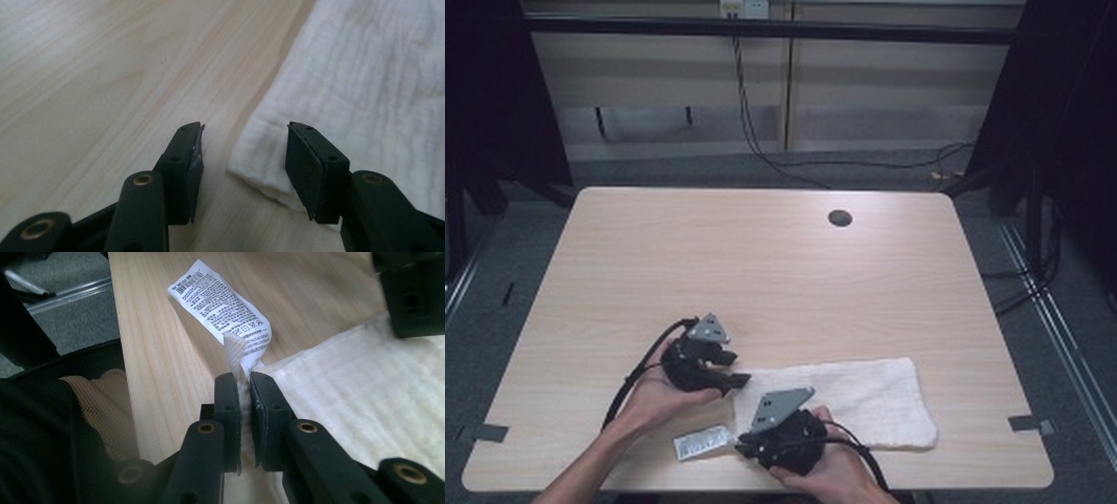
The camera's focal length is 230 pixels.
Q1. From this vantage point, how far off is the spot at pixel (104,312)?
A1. 1063 millimeters

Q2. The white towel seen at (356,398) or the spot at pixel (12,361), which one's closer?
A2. The white towel seen at (356,398)

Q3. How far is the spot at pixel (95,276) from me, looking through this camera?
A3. 1186 millimeters

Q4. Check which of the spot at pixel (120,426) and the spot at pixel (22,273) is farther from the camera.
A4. The spot at pixel (22,273)

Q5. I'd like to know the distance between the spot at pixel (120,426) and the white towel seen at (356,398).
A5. 185 millimeters

